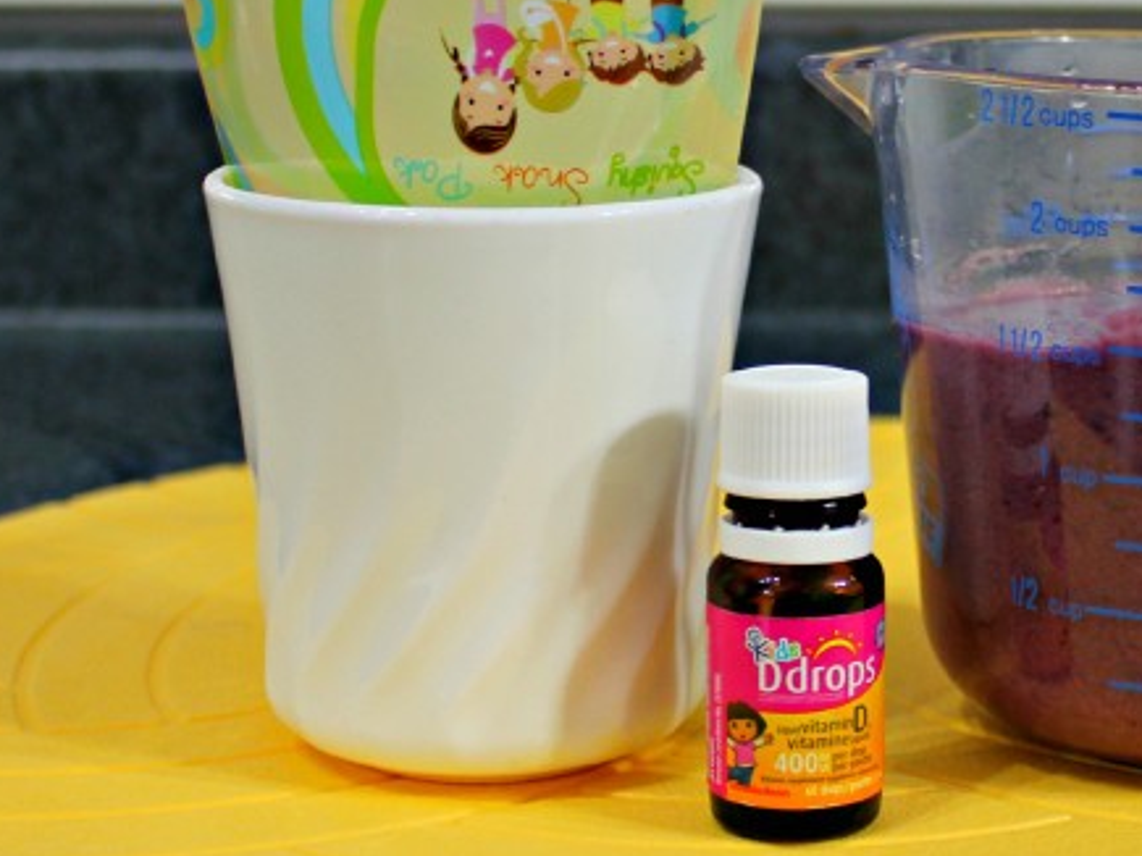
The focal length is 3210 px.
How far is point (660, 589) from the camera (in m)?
0.485
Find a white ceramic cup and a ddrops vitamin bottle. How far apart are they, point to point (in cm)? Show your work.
White ceramic cup: pixel (481, 466), depth ≈ 46.7 cm
Ddrops vitamin bottle: pixel (799, 610), depth ≈ 44.9 cm
Difference in the image plane ≈ 5.1 cm
Depth difference = 46.7 - 44.9 = 1.8 cm
Straight-line distance = √(difference in the image plane² + depth difference²) = √(5.1² + 1.8²) = 5.4 cm
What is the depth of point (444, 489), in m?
0.468
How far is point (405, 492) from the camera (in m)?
0.469
